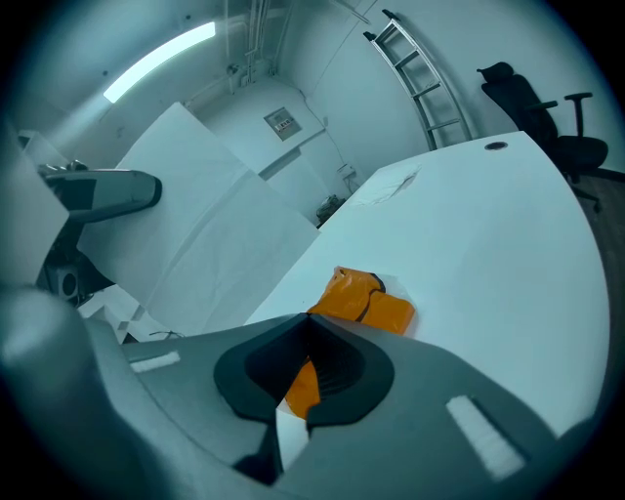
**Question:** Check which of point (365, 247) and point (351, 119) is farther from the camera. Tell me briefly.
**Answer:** Probably point (351, 119).

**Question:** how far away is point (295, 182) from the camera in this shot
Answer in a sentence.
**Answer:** It's about 2.18 m away.

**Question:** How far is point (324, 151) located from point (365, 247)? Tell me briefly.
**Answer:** About 2.48 m.

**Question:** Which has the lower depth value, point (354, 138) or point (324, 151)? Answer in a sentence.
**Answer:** Point (354, 138) is in front.

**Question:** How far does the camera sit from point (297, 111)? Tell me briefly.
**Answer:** 1.89 m or so.

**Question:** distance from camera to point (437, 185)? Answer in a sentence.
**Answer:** The camera is 0.23 m from point (437, 185).

